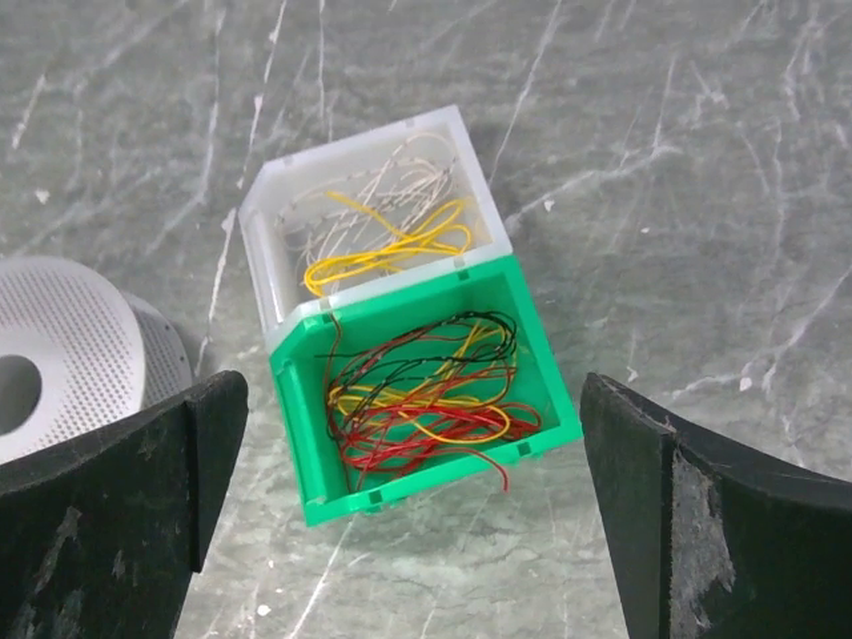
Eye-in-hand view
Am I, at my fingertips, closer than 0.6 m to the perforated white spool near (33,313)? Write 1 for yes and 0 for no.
1

